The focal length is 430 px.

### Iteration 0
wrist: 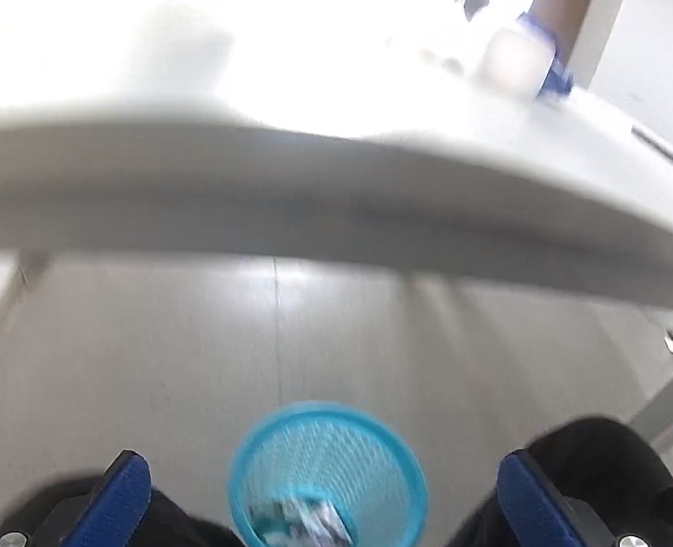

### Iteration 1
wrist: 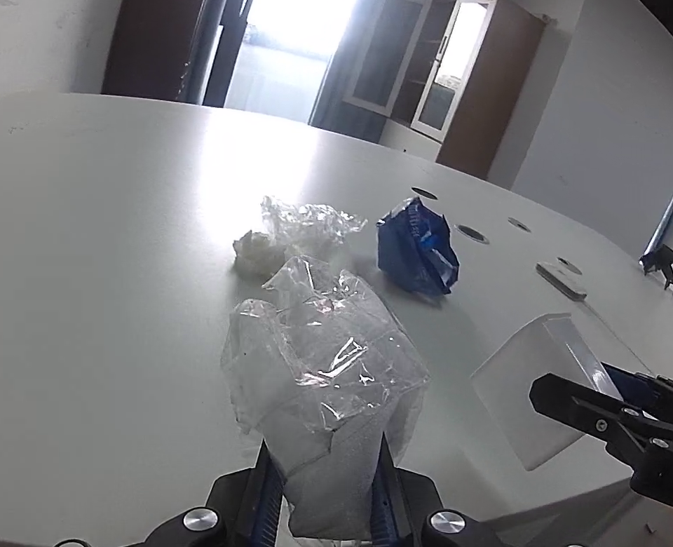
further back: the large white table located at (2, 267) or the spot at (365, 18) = the spot at (365, 18)
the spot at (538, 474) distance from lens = 249 mm
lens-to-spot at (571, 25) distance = 2029 mm
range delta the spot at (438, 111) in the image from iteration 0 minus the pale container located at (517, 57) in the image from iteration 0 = -126 mm
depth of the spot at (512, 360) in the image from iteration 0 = 1162 mm
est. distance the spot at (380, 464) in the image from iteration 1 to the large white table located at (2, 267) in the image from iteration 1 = 321 mm
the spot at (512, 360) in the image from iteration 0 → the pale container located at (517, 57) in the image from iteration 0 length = 1036 mm
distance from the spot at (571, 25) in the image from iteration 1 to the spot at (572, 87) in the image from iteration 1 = 418 mm
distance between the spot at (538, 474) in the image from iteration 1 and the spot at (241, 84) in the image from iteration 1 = 3644 mm
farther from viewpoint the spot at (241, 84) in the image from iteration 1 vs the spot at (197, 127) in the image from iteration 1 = the spot at (241, 84) in the image from iteration 1
